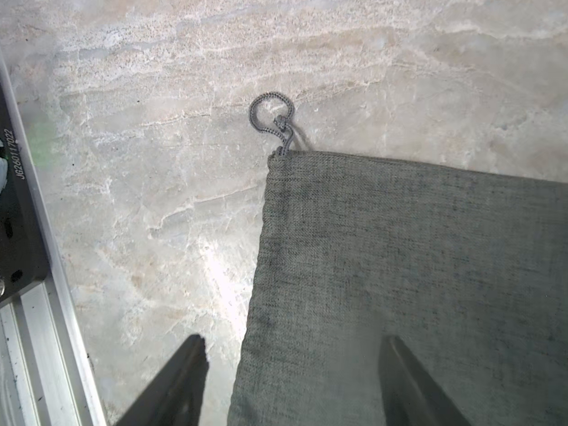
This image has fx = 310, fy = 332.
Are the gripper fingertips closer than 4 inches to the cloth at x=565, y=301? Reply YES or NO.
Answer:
NO
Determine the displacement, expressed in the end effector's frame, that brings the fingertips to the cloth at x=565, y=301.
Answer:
5.5 inches right, 1.4 inches down, 2.1 inches forward
